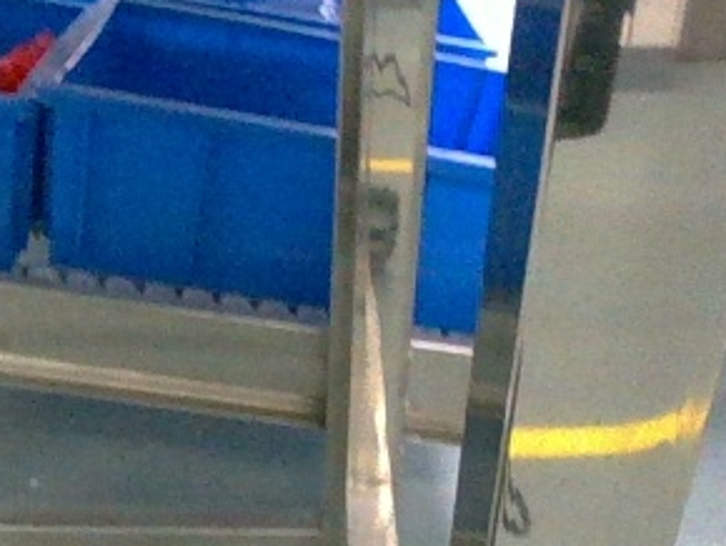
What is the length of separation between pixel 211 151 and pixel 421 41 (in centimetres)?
24.2

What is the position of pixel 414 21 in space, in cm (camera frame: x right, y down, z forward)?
(3.2, -16.4, 67.7)

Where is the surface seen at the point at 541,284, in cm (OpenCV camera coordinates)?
(3.1, 0.2, 17.8)

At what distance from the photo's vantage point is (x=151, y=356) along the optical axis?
2.887 feet

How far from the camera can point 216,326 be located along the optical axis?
86.9cm

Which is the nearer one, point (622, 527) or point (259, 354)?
point (622, 527)

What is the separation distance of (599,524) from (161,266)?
74.4 cm

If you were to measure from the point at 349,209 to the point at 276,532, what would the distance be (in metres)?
0.331

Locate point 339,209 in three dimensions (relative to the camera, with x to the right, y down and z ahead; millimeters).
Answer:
(-20, -48, 775)

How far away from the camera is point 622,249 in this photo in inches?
6.87

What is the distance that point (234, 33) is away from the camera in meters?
1.131

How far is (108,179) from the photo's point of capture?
2.816 feet

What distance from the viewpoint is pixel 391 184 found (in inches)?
28.37

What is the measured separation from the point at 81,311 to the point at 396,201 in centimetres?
31.0

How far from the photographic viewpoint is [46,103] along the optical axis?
0.843 m

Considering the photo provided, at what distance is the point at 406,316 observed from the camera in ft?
2.495

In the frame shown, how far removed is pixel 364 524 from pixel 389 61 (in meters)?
0.344

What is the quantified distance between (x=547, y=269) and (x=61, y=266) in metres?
0.781

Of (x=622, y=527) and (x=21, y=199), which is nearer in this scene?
(x=622, y=527)

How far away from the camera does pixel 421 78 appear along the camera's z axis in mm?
699
